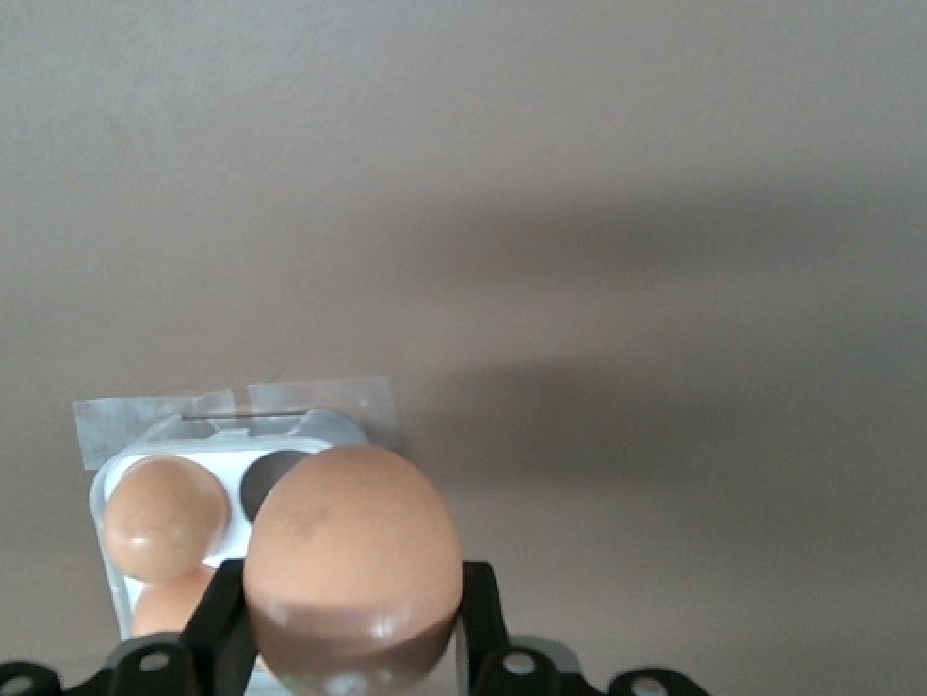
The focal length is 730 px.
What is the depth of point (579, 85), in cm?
24.8
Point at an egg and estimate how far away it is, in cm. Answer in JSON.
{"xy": [355, 549], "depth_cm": 13.8}
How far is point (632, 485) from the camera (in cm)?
28.7
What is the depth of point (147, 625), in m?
0.26
